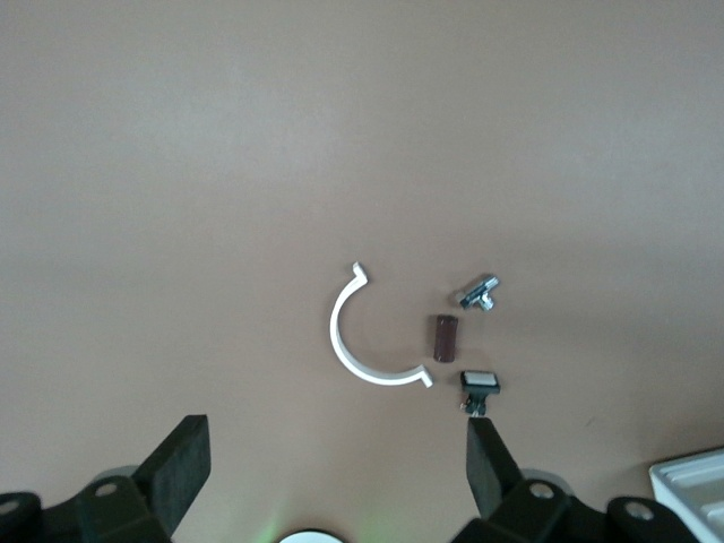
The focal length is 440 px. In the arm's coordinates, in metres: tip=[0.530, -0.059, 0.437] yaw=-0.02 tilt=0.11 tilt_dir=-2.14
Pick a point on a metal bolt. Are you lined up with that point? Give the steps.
Metal bolt: at (637, 509)
Spot straight below the gripper: (376, 263)
Error right in the image ≈ 0.075 m
Error up in the image ≈ 0.022 m (measured in the arm's xy plane; from this camera angle, the point appears below the landing spot)
Image right, in the arm's axes = (cos(yaw), sin(yaw)) = (cos(-0.02), sin(-0.02)) = (1.000, -0.020)
Image up, in the arm's axes = (-sin(yaw), cos(yaw)) = (0.020, 1.000)
Move = error right × image right + error up × image up = 0.075 × (1.000, -0.020) + 0.022 × (0.020, 1.000) = (0.075, 0.020) m
Goal = tip + move = (0.530, -0.059) + (0.075, 0.020) = (0.605, -0.039) m
Length of the move = √(0.075² + 0.020²) = 0.078 m
Lined up (within 0.02 m)? 0.078 ≥ 0.02, so no
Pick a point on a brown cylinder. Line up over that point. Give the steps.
Brown cylinder: at (446, 328)
Spot straight below the gripper: (376, 263)
Error right in the image ≈ 0.094 m
Error up in the image ≈ -0.086 m
Image right, in the arm's axes = (cos(yaw), sin(yaw)) = (cos(-0.02), sin(-0.02)) = (1.000, -0.020)
Image up, in the arm's axes = (-sin(yaw), cos(yaw)) = (0.020, 1.000)
Move = error right × image right + error up × image up = 0.094 × (1.000, -0.020) + (-0.086) × (0.020, 1.000) = (0.092, -0.088) m
Goal = tip + move = (0.530, -0.059) + (0.092, -0.088) = (0.622, -0.147) m
Length of the move = √(0.092² + (-0.088)²) = 0.127 m
Lined up before the move (within 0.02 m)? 0.127 ≥ 0.02, so no
